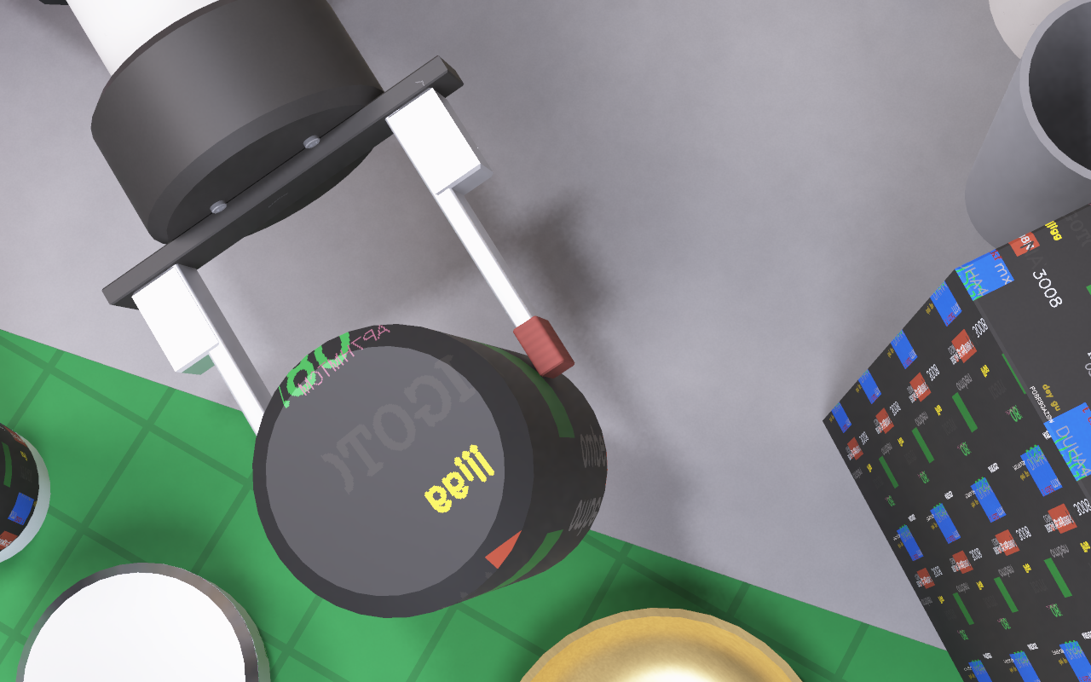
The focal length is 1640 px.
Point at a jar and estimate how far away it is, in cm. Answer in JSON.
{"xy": [424, 470], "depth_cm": 40.6}
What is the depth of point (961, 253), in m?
0.643
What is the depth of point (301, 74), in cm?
46.1
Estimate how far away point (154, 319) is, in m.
0.488
